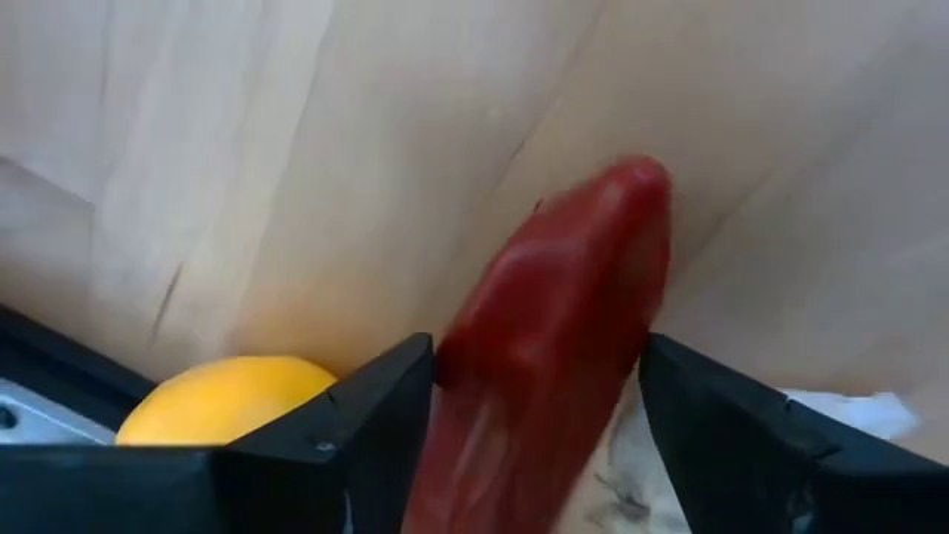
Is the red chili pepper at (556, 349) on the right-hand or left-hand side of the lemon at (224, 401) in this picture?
Right
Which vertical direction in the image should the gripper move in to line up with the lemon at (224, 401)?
Down
